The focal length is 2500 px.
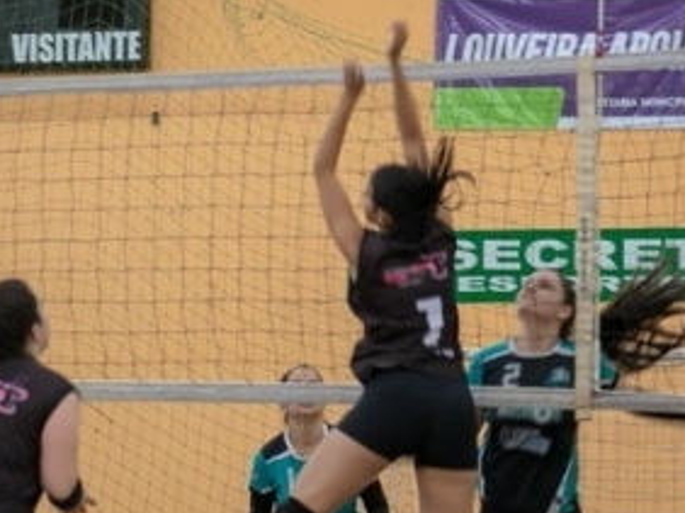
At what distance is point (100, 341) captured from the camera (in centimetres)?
1968

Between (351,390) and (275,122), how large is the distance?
9.37m

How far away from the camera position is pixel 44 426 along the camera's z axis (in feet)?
28.1

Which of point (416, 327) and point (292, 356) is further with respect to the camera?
point (292, 356)

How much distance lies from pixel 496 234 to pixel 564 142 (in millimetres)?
934

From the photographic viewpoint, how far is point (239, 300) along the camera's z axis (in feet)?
63.0

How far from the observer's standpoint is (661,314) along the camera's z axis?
35.2ft

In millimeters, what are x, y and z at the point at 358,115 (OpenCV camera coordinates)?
(120, -1073, 19050)

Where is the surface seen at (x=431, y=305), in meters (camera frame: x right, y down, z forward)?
(0.33, 0.18, 9.30)

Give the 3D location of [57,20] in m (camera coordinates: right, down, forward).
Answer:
(-2.29, -1.89, 19.99)

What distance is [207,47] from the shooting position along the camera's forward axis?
19.9 metres

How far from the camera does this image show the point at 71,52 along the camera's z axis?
2000cm

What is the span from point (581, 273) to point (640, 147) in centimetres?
907

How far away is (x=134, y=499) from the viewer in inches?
788

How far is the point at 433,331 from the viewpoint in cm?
929

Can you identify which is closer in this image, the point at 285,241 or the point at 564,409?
the point at 564,409

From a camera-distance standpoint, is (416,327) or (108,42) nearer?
(416,327)

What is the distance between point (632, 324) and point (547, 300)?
15.4 inches

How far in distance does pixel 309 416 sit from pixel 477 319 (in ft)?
21.4

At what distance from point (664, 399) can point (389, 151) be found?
908cm

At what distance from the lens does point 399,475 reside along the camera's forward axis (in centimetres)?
1950
